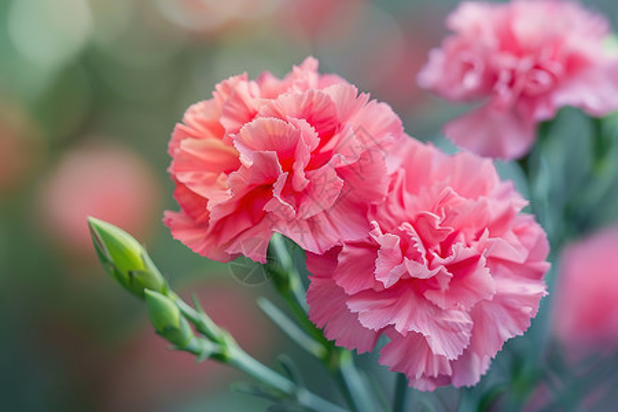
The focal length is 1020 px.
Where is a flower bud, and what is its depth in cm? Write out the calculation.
Pixel: (125, 258)
Edge pixels: (88, 217), (154, 290)
Span in pixels = √((154 − 88)² + (290 − 217)²) = 98 px
Real span ≈ 2.6 cm
Depth = focal length × real span ÷ span in pixels = 1020 × 2.6 ÷ 98 = 27.1 cm
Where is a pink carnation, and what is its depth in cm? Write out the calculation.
Pixel: (434, 272)
Edge pixels: (360, 352), (511, 184)
Span in pixels = √((511 − 360)² + (352 − 184)²) = 226 px
Real span ≈ 5.4 cm
Depth = focal length × real span ÷ span in pixels = 1020 × 5.4 ÷ 226 = 24.4 cm
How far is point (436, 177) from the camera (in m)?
0.26
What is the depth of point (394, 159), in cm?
24.7
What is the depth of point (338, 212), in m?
0.24
